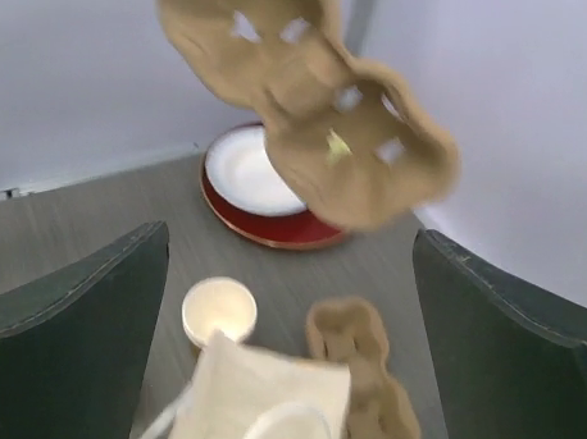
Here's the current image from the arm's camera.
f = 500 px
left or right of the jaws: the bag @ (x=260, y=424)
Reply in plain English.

I'm going with left.

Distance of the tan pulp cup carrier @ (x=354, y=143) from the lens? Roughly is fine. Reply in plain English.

Roughly 332 millimetres from the viewpoint.

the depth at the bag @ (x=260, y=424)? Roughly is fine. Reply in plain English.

The depth is 367 millimetres.

